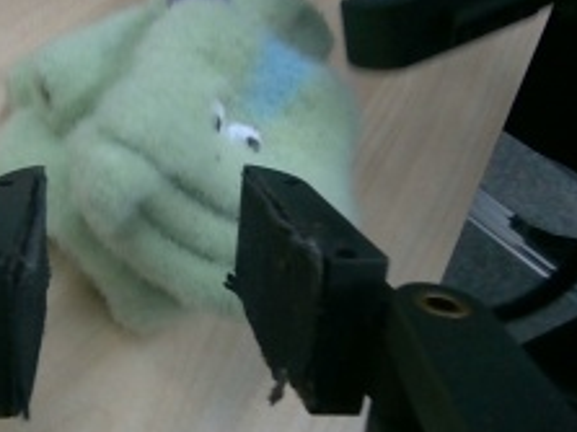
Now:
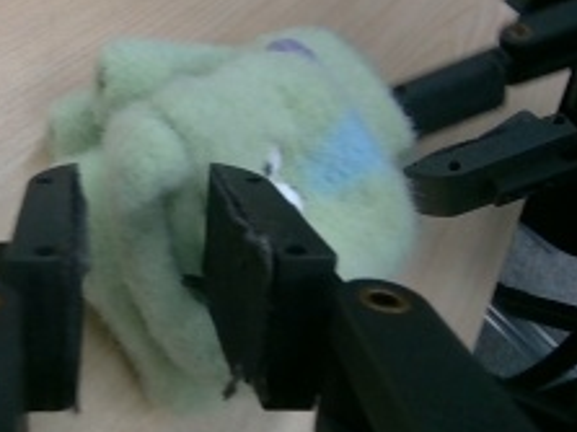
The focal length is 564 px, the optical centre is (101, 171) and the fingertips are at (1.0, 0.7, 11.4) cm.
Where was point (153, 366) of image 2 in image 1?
[117, 284]
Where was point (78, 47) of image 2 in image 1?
[37, 17]
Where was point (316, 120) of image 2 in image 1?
[240, 60]
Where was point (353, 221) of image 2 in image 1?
[305, 128]
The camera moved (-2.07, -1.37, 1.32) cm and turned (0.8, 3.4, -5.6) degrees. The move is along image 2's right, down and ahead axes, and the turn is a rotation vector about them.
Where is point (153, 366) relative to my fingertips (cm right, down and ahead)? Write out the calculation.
Same point in image 1: (117, 284)
Lens distortion: small
Without the rotation = (117, 284) rotated by (-0.8, -3.4, 5.6) degrees = (72, 292)
Shift in x = 72 - 153 = -81 px
Pixels from centre = 72 - 101 = -29 px
Depth = (focal length · move right - pixels from centre · move ahead) / shift = (564 · (-2.07) - (-29) · 1.32) / (-81) = (-1167.48 - (-38.28)) / (-81) = -1129.2 / (-81) = 13.9 cm
Right of the camera = (x - centre x) · depth / focal length = (153 - 101) · 13.9 / 564 = 1.3 cm
Down from the camera = (y - centre y) · depth / focal length = (366 - 171) · 13.9 / 564 = 4.8 cm
From the fingertips = (right, down, depth) - fingertips = (1.3, 4.8, 13.9) - (1.0, 0.7, 11.4) = (0.3, 4.1, 2.5) cm
Between the fingers? no
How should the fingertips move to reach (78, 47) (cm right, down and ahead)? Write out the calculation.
Same point in image 1: (37, 17)
Lens distortion: small
Without the rotation = (37, 17) rotated by (-0.8, -3.4, 5.6) degrees = (18, 17)
Shift in x = 18 - 78 = -60 px
Pixels from centre = 18 - 101 = -83 px
Depth = (focal length · move right - pixels from centre · move ahead) / shift = (564 · (-2.07) - (-83) · 1.32) / (-60) = (-1167.48 - (-109.56)) / (-60) = -1057.92 / (-60) = 17.6 cm
Right of the camera = (x - centre x) · depth / focal length = (78 - 101) · 17.6 / 564 = -0.7 cm
Down from the camera = (y - centre y) · depth / focal length = (47 - 171) · 17.6 / 564 = -3.9 cm
From the fingertips = (right, down, depth) - fingertips = (-0.7, -3.9, 17.6) - (1.0, 0.7, 11.4) = (-1.7, -4.6, 6.2) cm
Between the fingers? no
